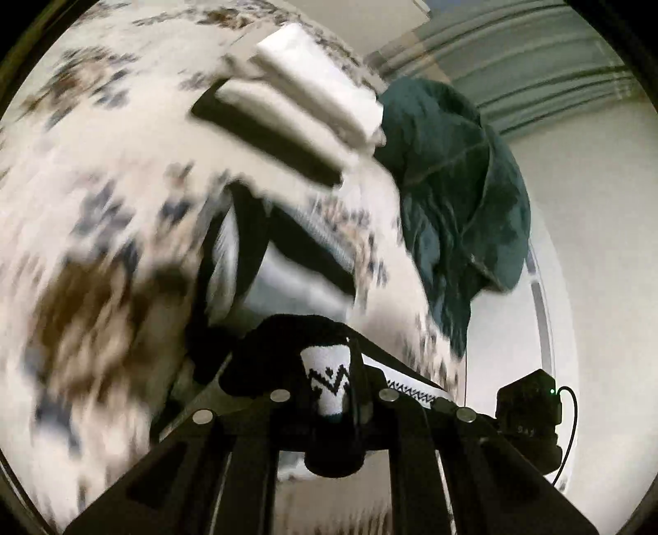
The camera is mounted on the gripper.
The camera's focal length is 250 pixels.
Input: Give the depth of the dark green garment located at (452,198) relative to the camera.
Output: 64.5 centimeters
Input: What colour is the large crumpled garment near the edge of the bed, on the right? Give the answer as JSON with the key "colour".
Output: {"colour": "dark green"}
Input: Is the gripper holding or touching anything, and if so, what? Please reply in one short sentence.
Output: The gripper appears to be holding a black piece of fabric with a white patterned band.
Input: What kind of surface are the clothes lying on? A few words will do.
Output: A bed with a patterned cover
